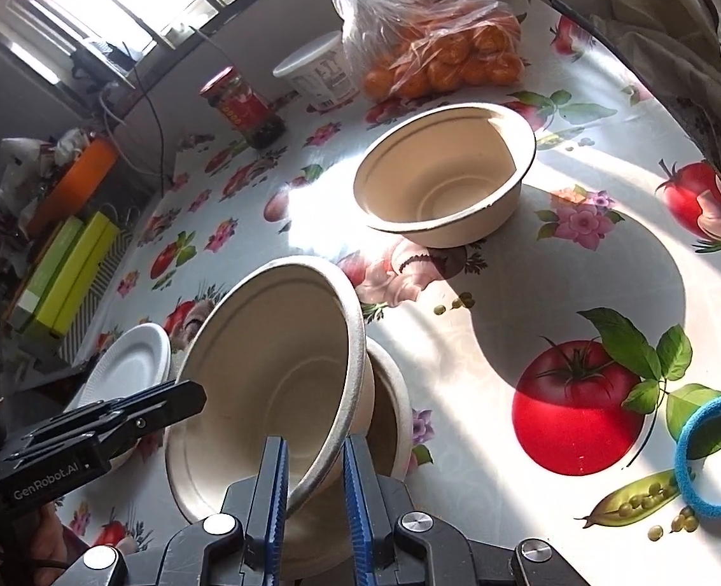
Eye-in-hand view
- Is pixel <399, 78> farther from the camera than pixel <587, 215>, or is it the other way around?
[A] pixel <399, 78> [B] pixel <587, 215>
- A
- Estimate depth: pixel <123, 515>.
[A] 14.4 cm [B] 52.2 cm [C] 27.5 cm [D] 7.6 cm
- C
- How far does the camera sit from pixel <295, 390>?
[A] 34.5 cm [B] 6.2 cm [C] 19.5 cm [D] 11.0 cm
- C
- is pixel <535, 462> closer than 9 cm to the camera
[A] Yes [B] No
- B
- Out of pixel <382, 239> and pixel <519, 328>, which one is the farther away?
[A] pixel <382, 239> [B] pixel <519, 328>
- A
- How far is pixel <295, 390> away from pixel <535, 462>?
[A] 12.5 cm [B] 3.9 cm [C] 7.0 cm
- A
